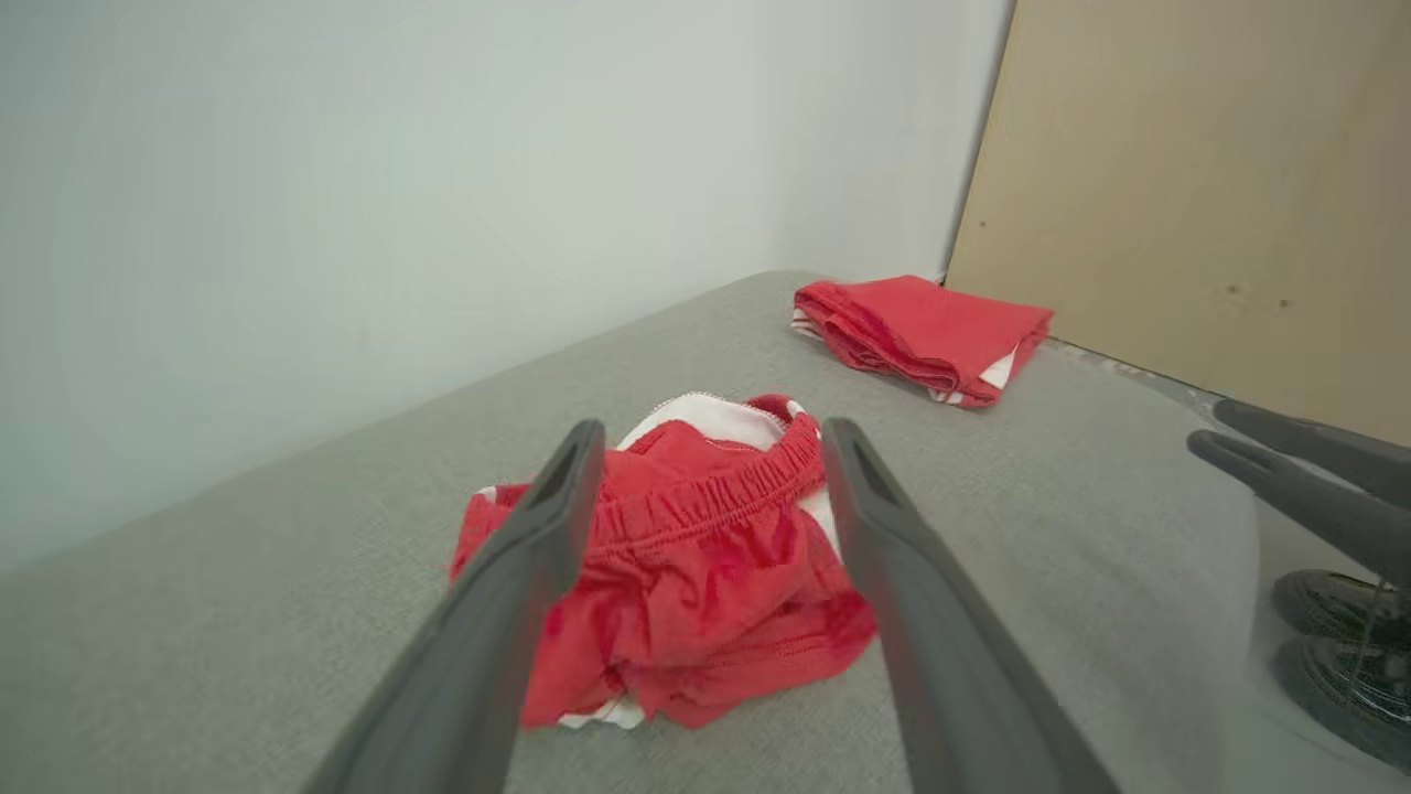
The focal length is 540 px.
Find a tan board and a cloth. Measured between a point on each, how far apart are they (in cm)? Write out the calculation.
Tan board: pixel (1189, 186), depth ≈ 95.0 cm
Cloth: pixel (706, 475), depth ≈ 20.0 cm
Gap across the image ≈ 99.6 cm
Depth gap = 95.0 - 20.0 = 75.0 cm
Straight-line distance = sqrt(gap across the image^2 + depth gap^2) = sqrt(99.6^2 + 75.0^2) = 124.7 cm
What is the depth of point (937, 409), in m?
0.404
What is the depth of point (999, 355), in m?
0.434
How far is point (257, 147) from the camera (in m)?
0.382
